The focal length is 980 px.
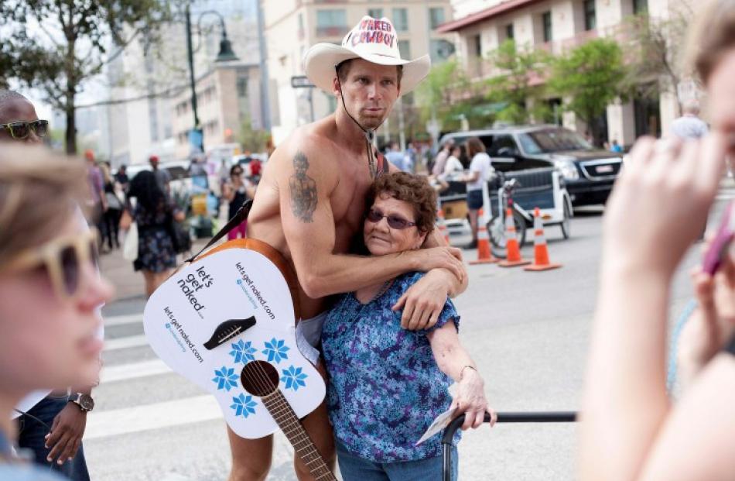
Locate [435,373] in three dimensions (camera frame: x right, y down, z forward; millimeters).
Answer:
(211, 416, 3076)

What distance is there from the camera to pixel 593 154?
19.0 m

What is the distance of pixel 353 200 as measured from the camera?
3350 mm

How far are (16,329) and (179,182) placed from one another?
21.2 meters

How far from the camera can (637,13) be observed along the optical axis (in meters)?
38.4

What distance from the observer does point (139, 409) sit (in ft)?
22.5

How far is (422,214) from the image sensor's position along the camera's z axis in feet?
10.5

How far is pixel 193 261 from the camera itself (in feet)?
10.7

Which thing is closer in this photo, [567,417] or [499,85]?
[567,417]

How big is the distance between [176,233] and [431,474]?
801 centimetres

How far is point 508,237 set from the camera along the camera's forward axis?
42.7ft

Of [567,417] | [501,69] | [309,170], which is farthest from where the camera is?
[501,69]

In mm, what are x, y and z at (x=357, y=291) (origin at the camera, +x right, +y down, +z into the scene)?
(-31, 166, 3195)

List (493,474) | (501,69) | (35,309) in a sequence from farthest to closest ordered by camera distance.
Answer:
1. (501,69)
2. (493,474)
3. (35,309)

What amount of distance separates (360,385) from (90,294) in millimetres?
1941

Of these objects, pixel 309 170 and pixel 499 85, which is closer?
pixel 309 170

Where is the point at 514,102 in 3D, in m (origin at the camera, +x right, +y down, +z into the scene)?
(6.28, -5.90, 42.19)

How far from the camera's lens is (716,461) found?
3.33 feet

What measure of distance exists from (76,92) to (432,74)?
3138 centimetres

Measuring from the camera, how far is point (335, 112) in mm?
3480

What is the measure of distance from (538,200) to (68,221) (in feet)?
45.3

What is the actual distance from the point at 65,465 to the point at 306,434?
0.79 metres

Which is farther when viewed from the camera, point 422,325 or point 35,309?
point 422,325
